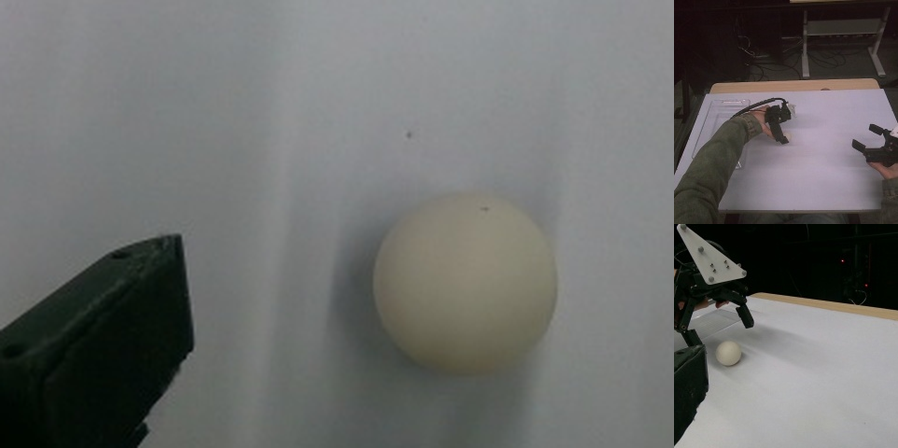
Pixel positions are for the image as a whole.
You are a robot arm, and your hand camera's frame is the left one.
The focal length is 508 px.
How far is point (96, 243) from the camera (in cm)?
13.8
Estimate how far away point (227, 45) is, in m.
0.138
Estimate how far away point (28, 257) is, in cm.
13.8
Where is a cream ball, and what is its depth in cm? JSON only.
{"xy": [465, 283], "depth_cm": 9.9}
